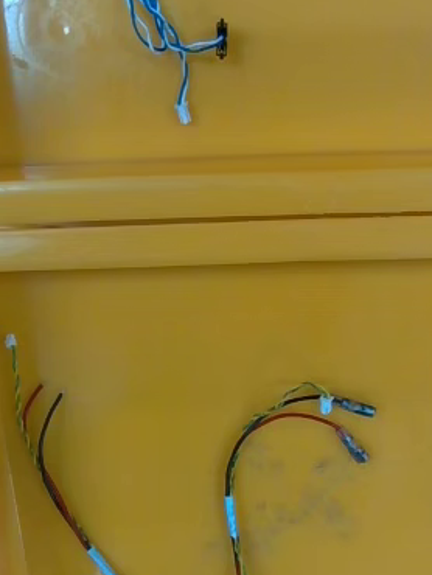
Depth to the point at (347,215), please.
21.4 cm
How far is the point at (123,445) from me, looking through this camera?
30.9 cm
Looking at this photo, is the point at (236,163) farther from the camera than the point at (153,341)? (yes/no)
no
camera to the point at (381,120) distance pls
26.5 cm
Could you work out the distance between the point at (381,120) and the point at (347,215)?
7.4 cm
